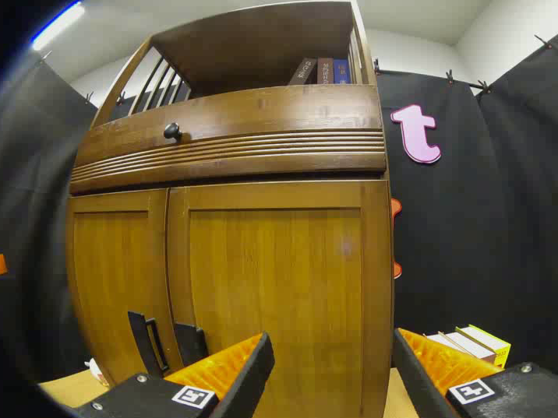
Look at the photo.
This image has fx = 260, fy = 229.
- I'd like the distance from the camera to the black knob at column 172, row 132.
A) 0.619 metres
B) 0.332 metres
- B) 0.332 metres
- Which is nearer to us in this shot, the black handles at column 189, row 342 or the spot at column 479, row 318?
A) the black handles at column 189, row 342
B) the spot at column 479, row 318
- A) the black handles at column 189, row 342
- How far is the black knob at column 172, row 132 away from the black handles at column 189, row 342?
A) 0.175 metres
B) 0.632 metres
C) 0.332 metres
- C) 0.332 metres
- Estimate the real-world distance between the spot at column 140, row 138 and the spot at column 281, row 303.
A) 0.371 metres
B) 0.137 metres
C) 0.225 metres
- A) 0.371 metres
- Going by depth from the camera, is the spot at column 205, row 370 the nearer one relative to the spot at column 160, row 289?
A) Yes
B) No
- A) Yes
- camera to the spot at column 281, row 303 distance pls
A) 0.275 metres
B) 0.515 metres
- A) 0.275 metres
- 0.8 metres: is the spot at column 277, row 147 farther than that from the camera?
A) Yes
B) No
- B) No
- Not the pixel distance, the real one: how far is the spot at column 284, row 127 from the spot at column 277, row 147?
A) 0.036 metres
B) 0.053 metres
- A) 0.036 metres
